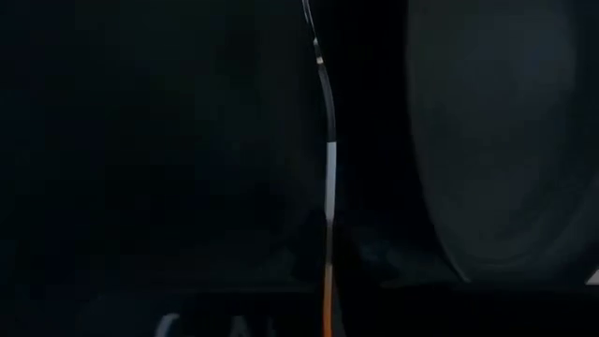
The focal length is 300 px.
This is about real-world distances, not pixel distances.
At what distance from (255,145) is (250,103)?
0.015 metres

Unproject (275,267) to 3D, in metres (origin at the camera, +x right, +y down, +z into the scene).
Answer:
(-0.006, 0.020, 0.064)

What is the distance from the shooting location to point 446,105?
0.157 meters

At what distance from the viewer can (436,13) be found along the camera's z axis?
0.146 meters

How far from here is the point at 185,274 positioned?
103 mm

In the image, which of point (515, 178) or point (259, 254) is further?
point (515, 178)

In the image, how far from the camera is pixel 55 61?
3.18 inches

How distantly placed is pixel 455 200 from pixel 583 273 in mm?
108

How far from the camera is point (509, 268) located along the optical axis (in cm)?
17.9

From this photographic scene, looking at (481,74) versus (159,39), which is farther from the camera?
(481,74)

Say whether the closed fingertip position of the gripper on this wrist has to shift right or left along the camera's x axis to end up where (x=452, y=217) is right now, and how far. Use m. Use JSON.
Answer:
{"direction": "right", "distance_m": 0.074}

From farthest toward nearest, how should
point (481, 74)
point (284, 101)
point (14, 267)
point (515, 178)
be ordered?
point (515, 178) > point (481, 74) > point (284, 101) > point (14, 267)

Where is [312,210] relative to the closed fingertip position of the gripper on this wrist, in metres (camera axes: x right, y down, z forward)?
(-0.006, -0.003, 0.013)

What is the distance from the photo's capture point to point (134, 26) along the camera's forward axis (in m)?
0.088

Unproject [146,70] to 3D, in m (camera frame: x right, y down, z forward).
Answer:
(-0.047, -0.030, 0.091)

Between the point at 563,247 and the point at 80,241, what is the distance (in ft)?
0.849

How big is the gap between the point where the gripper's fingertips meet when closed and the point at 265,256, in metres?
0.028

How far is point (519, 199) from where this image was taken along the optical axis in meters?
0.193

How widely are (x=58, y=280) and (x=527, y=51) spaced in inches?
10.04

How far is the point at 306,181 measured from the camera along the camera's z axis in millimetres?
121

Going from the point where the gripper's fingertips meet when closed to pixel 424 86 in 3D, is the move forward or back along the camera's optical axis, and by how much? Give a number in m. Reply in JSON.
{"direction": "forward", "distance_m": 0.038}

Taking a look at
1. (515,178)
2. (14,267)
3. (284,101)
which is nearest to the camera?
(14,267)

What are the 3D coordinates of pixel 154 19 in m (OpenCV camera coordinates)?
(-0.044, -0.046, 0.091)

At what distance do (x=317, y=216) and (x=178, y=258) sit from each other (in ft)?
0.161

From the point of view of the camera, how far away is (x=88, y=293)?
0.297ft

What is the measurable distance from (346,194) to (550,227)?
160mm

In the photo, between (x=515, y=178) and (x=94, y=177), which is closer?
(x=94, y=177)
